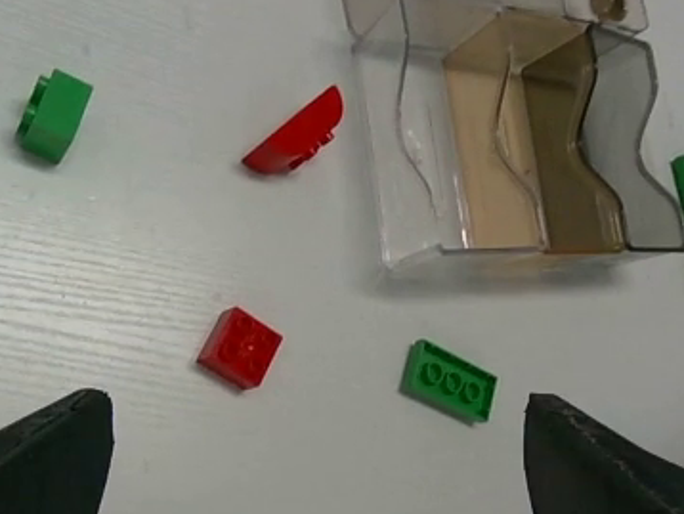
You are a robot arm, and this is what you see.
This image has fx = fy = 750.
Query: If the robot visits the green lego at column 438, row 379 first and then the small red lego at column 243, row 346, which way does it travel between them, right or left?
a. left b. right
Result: a. left
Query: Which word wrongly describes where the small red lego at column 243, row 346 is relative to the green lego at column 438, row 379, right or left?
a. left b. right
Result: b. right
